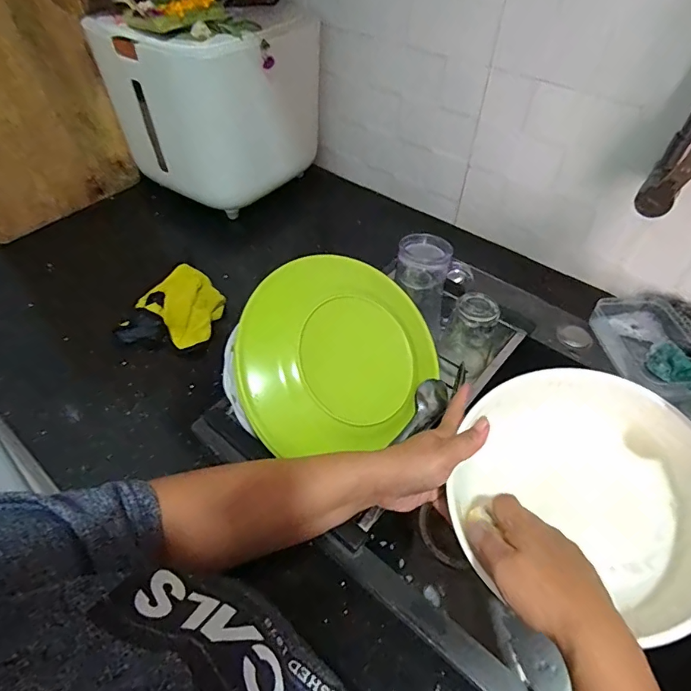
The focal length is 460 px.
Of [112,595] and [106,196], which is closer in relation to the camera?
[112,595]

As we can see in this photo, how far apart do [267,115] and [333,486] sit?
566 millimetres

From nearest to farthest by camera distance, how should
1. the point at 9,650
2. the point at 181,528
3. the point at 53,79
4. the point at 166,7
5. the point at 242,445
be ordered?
the point at 9,650, the point at 181,528, the point at 242,445, the point at 166,7, the point at 53,79

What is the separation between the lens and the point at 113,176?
786 millimetres

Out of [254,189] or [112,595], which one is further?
[254,189]

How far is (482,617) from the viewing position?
554mm

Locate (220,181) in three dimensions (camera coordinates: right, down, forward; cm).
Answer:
(-20.8, -27.2, 76.1)

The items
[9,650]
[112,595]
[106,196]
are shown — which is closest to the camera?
[9,650]

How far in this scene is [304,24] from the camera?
0.640 metres

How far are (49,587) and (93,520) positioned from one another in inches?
2.06

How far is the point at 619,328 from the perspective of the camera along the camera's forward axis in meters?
0.576

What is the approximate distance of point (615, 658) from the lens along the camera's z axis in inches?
10.97

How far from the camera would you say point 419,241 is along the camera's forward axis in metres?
0.567

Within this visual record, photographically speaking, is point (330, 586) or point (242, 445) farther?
point (242, 445)

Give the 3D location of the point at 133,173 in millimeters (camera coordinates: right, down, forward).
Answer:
(-372, -302, 807)

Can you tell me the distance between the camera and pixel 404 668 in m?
0.356

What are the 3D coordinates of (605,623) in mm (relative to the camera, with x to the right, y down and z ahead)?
(164, 175, 294)

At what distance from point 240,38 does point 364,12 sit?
0.203 meters

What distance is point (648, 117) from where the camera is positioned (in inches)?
19.72

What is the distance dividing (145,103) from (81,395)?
39.3cm

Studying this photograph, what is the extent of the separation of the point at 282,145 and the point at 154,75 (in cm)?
24.1

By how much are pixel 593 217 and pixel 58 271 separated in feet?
2.588

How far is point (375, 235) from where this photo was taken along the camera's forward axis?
74.1 centimetres
